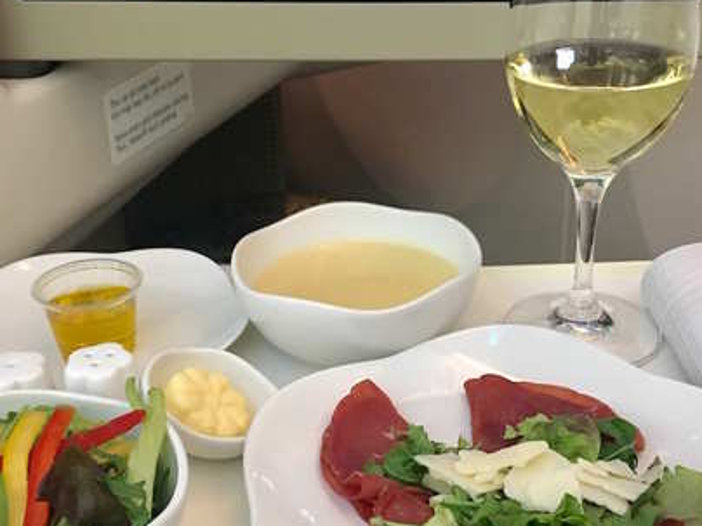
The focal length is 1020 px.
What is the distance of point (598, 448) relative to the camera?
46 centimetres

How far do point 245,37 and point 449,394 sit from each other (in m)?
0.29

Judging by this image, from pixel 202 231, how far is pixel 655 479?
802 mm

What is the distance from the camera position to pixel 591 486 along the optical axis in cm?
42

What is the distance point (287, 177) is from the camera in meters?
1.27

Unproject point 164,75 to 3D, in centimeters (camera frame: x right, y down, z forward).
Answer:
(-15, -15, 82)

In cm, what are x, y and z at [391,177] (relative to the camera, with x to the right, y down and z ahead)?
(5, -10, 126)

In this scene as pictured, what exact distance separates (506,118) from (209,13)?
56cm

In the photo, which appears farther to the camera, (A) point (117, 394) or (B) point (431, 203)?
(B) point (431, 203)

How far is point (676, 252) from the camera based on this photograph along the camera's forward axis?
1.96ft

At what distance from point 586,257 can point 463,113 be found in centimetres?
60

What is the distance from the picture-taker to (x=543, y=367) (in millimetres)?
545

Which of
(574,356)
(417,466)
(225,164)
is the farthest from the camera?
(225,164)

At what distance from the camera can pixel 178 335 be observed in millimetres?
621

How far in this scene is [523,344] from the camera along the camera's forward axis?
0.55 meters

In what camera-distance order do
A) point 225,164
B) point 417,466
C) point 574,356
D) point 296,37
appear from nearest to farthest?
point 417,466
point 574,356
point 296,37
point 225,164

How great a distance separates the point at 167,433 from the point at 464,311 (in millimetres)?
253

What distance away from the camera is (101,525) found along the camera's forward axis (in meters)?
0.40

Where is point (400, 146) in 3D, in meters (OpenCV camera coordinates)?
(0.06, -0.14, 1.24)

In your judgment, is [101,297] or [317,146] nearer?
[101,297]

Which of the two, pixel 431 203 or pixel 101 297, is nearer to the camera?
pixel 101 297

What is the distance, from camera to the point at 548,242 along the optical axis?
1199 mm

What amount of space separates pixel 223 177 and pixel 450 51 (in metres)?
0.54
